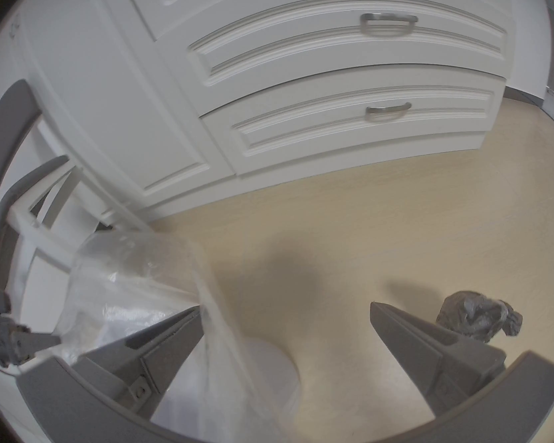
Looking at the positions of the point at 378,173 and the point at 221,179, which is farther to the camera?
the point at 221,179

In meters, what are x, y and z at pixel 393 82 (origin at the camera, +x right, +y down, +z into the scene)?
(0.226, -0.278, 0.237)

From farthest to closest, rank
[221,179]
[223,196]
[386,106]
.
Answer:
1. [223,196]
2. [221,179]
3. [386,106]

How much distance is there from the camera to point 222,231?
1.573ft

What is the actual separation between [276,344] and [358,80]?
1.712 ft

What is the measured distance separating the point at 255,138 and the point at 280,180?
0.504 feet

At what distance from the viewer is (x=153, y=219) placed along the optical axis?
64.2 centimetres

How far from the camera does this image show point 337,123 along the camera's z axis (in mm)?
333

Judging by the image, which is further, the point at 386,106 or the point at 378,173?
the point at 378,173

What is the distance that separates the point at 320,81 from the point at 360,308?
422 millimetres

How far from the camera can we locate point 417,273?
0.835 ft

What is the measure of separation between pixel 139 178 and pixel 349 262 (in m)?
0.63

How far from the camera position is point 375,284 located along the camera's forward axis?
276mm

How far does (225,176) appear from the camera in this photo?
1.528ft

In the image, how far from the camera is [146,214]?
0.61 meters

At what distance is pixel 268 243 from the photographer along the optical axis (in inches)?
16.06

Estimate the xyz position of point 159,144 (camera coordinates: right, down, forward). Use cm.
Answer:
(-30.0, -19.3, 36.7)

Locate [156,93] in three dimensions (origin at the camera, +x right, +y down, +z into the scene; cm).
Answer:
(-25.4, -26.3, 26.2)

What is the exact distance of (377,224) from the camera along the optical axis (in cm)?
33.7

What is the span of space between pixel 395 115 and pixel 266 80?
0.29 m

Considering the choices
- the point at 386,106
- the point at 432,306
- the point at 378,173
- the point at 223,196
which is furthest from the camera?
the point at 223,196

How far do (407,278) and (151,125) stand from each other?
0.63 m

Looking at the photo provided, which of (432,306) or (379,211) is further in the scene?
(379,211)
